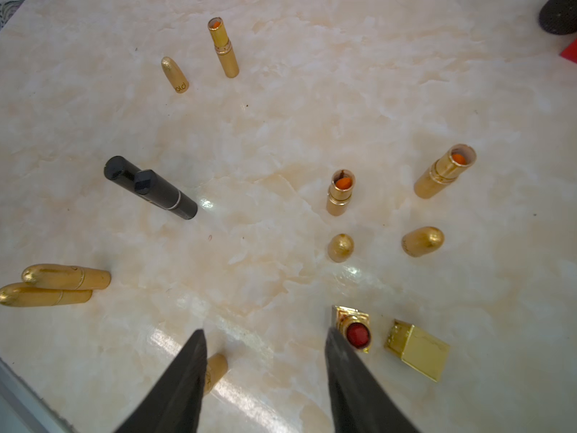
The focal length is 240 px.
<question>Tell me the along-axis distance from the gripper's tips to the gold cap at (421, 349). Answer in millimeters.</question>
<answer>Around 38 millimeters to go.</answer>
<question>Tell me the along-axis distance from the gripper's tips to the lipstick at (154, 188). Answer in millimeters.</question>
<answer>Around 112 millimeters to go.</answer>
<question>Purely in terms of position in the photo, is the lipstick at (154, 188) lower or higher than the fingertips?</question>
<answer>The lipstick at (154, 188) is higher in the photo.</answer>
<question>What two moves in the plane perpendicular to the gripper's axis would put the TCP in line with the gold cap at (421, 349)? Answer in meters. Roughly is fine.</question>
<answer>You'd move 0.10 meters to the right and 0.06 meters down.</answer>
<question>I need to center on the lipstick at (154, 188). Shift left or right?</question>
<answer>The answer is left.</answer>
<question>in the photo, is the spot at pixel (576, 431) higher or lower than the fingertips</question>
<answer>The spot at pixel (576, 431) is lower in the photo.</answer>
